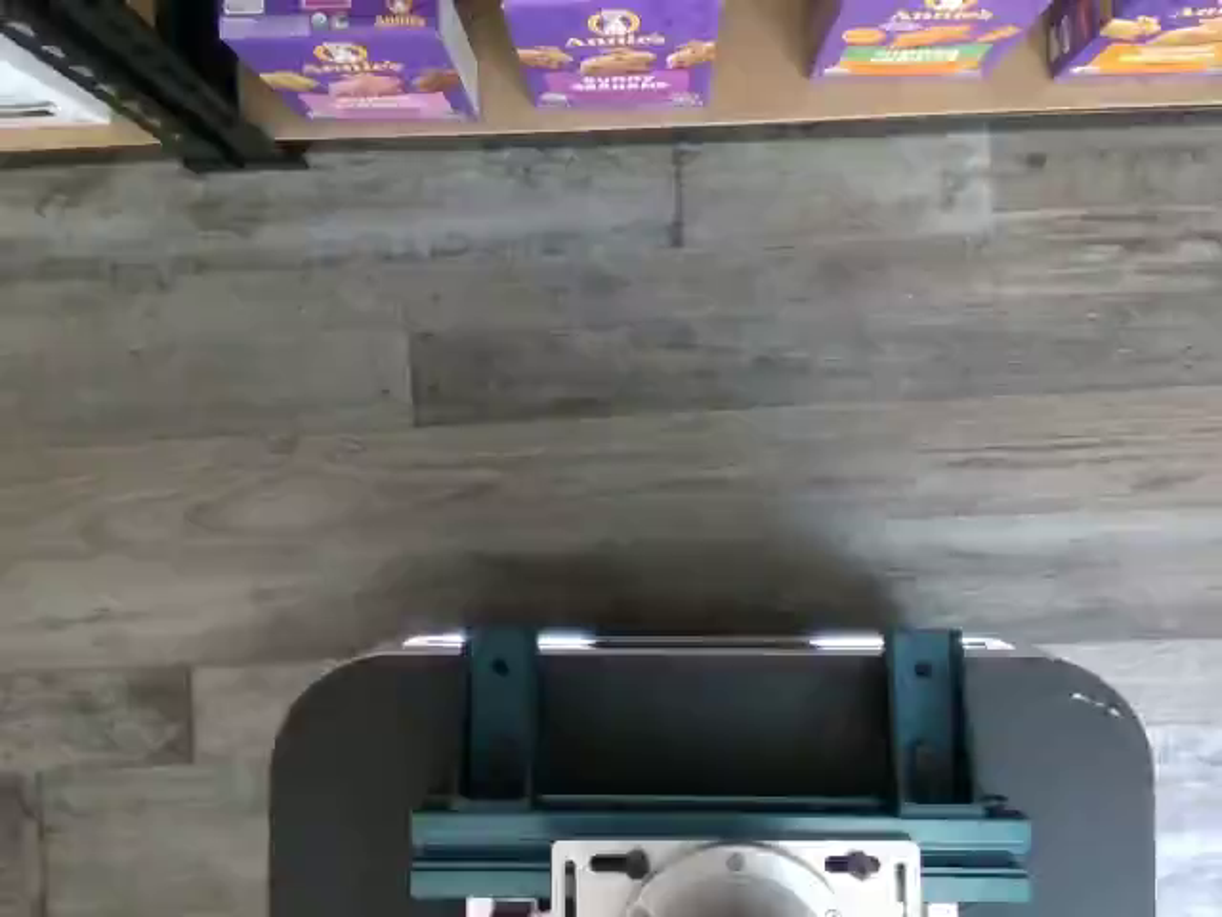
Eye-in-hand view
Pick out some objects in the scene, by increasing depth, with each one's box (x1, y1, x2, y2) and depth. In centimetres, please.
purple snack box: [220, 0, 477, 120]; 76.5 cm
purple snack box: [502, 0, 722, 109]; 80.0 cm

